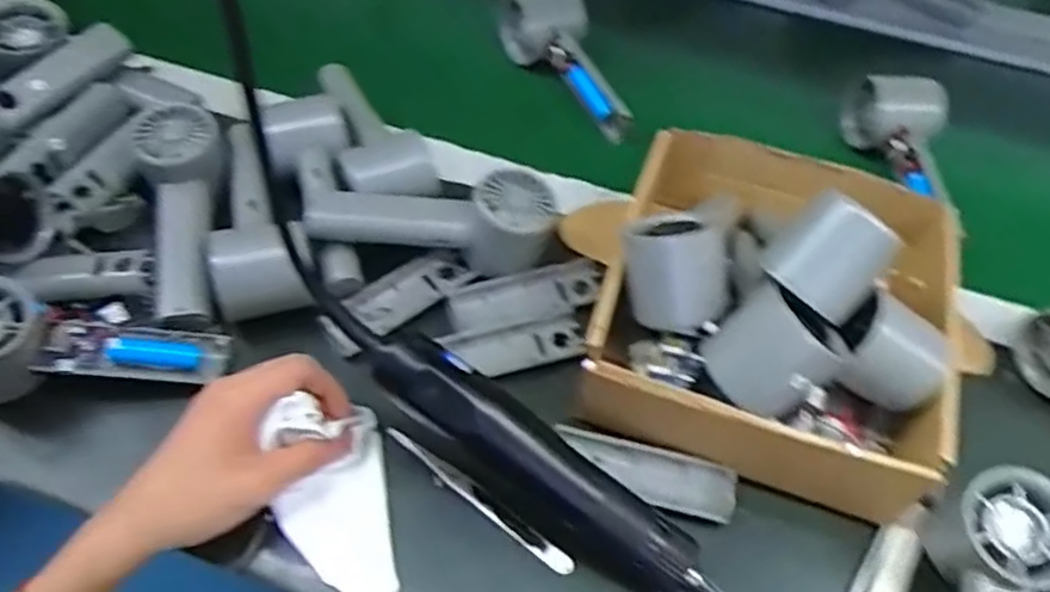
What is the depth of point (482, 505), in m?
0.442
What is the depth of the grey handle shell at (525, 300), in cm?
52.2
